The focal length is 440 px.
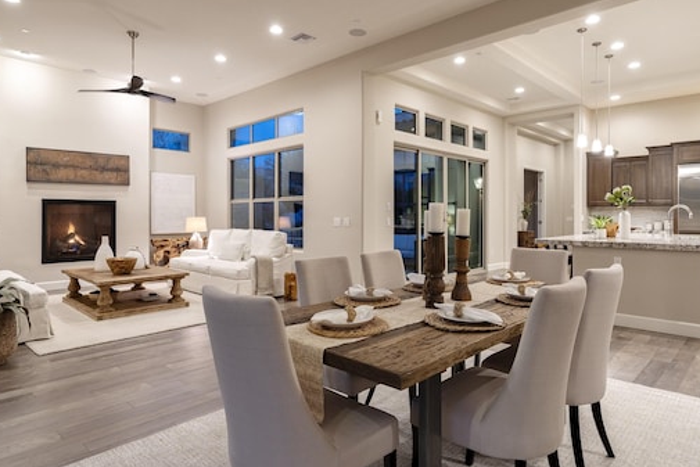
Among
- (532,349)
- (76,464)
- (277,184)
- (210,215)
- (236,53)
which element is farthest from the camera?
(210,215)

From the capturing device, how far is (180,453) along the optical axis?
223 centimetres

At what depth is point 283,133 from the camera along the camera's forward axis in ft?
23.2

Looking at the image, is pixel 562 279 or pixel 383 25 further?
pixel 383 25

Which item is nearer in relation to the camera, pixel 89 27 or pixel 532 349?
pixel 532 349

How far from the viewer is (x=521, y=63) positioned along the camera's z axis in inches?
229

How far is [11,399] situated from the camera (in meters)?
2.87

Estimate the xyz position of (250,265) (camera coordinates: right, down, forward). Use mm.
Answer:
(-1291, 409, 5804)

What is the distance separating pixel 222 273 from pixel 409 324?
14.8ft

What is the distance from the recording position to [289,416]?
1336mm

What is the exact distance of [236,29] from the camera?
16.9 ft

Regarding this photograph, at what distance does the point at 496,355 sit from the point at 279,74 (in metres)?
5.73

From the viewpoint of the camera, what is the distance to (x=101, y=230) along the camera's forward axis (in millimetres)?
7313

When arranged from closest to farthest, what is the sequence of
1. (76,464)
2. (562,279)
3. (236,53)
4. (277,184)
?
(76,464) → (562,279) → (236,53) → (277,184)

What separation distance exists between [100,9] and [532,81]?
18.4 ft

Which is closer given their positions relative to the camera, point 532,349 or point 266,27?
point 532,349

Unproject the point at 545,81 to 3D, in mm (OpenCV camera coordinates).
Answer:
(2885, -2251, 6438)

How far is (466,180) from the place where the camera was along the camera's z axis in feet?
25.7

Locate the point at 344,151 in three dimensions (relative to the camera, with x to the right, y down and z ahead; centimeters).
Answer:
(-7, -110, 593)

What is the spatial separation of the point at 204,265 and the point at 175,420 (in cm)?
390

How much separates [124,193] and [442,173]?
5335 mm

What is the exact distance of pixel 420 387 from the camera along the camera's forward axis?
1.60 metres

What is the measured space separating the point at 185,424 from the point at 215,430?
20cm
